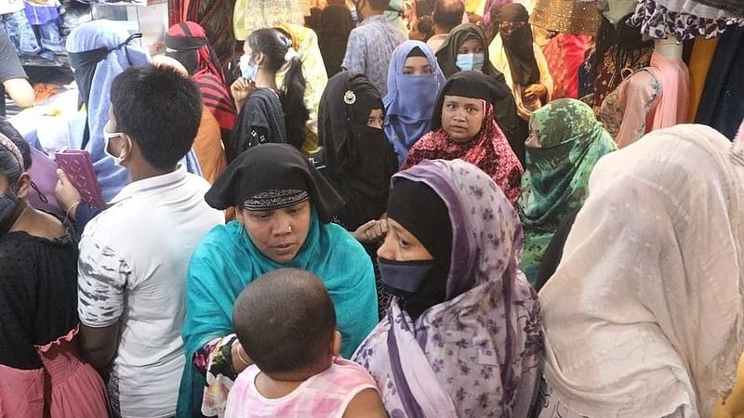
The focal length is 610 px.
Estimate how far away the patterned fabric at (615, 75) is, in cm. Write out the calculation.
Endpoints: (593, 94), (652, 43)
Actual size: about 33.1 cm
Size in the image = sqrt((652 - 593)^2 + (94 - 43)^2) = 78 px
Depth = focal length * actual size / size in the image = 610 * 33.1 / 78 = 258.9 cm
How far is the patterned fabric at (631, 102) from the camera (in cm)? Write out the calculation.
Endpoints: (597, 118), (656, 77)
Actual size: about 29.2 cm
Size in the image = sqrt((656 - 597)^2 + (118 - 77)^2) = 72 px
Depth = focal length * actual size / size in the image = 610 * 29.2 / 72 = 247.4 cm
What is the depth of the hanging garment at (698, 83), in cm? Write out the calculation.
Endpoints: (714, 37), (688, 122)
Actual size: about 30.4 cm
Size in the image = sqrt((714 - 688)^2 + (122 - 37)^2) = 89 px
Depth = focal length * actual size / size in the image = 610 * 30.4 / 89 = 208.4 cm
